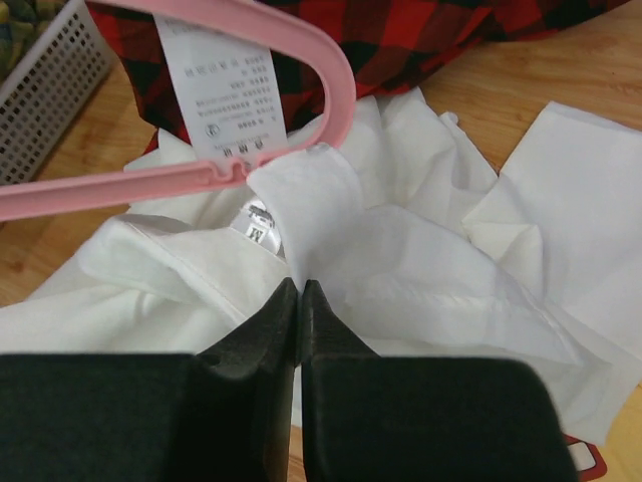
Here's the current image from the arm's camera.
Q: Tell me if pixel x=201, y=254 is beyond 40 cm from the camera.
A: No
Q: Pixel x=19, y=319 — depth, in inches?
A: That's 9.2 in.
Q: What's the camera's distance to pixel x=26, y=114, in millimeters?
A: About 419 mm from the camera.
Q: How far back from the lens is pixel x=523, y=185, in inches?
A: I'd say 14.0 in.
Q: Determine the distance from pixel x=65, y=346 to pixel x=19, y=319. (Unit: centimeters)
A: Around 4.0 cm.
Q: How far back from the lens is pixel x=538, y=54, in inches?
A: The camera is 16.7 in from pixel x=538, y=54.
